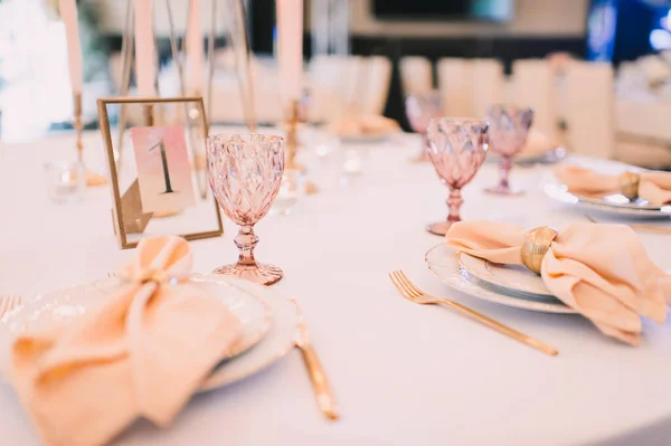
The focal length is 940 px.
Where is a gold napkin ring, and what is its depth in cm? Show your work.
Pixel: (537, 246)
Opposite edges: (527, 267), (546, 226)
Size in the image = √((546 − 527)² + (267 − 226)²) = 45 px
Physical size ≈ 4.8 cm
Depth = focal length × physical size ÷ size in the image = 940 × 4.8 ÷ 45 = 100.3 cm
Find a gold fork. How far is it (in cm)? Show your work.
Pixel: (465, 310)
Opposite edges: (389, 276), (557, 352)
Size in the image = √((557 − 389)² + (352 − 276)²) = 184 px
Physical size ≈ 19.7 cm
Depth = focal length × physical size ÷ size in the image = 940 × 19.7 ÷ 184 = 100.6 cm
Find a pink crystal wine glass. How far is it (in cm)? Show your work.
Pixel: (246, 193)
Opposite edges: (243, 134), (252, 281)
Size in the image = √((252 − 243)² + (281 − 134)²) = 147 px
Physical size ≈ 16.0 cm
Depth = focal length × physical size ÷ size in the image = 940 × 16.0 ÷ 147 = 102.3 cm
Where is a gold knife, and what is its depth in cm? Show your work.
Pixel: (314, 369)
Opposite edges: (292, 300), (332, 419)
Size in the image = √((332 − 292)² + (419 − 300)²) = 126 px
Physical size ≈ 11.0 cm
Depth = focal length × physical size ÷ size in the image = 940 × 11.0 ÷ 126 = 82.1 cm
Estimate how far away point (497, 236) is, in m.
1.04
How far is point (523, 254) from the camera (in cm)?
99.6
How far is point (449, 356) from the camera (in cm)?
86.7
